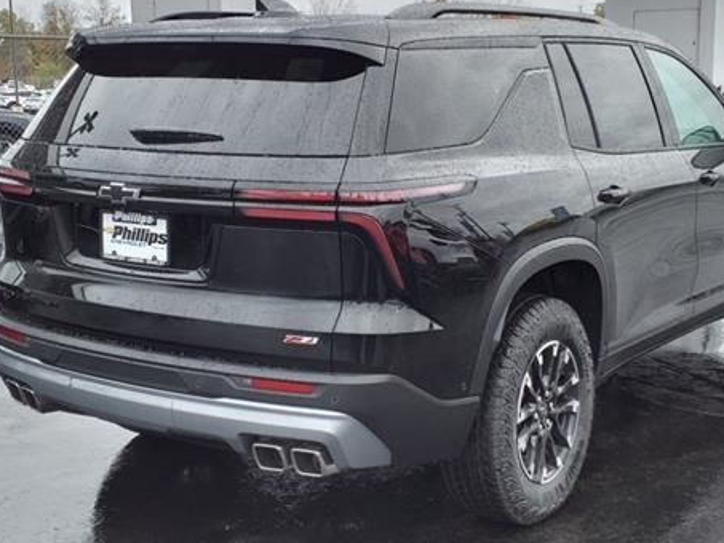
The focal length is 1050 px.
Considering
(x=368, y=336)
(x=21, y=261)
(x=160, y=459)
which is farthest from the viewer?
(x=160, y=459)

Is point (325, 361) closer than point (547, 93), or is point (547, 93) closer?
point (325, 361)

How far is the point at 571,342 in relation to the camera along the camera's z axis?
4.00 meters

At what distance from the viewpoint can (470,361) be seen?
3.49 meters

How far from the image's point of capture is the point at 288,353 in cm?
326

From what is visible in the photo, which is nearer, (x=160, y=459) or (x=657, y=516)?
(x=657, y=516)

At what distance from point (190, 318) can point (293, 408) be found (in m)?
0.45

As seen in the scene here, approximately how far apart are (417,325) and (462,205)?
1.45 feet

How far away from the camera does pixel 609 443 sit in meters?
4.84

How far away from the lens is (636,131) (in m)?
4.62

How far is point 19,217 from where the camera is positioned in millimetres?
3911

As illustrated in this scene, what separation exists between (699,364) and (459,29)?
125 inches

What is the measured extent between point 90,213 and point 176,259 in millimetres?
426

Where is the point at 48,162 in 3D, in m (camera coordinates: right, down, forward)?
(-1.12, -0.39, 3.78)

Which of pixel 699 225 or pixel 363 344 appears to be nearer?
pixel 363 344

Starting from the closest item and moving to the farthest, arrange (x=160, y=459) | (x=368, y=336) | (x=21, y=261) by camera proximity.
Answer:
(x=368, y=336)
(x=21, y=261)
(x=160, y=459)

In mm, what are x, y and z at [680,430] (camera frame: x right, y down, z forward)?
(1514, 757, 5000)

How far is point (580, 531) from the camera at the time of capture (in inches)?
155

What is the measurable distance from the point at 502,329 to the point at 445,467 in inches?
21.2

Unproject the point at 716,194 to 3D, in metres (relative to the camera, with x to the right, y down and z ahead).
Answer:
(1.75, -0.38, 5.14)

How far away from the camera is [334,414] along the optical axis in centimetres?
324

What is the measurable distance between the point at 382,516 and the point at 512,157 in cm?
147

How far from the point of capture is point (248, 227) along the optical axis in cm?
331
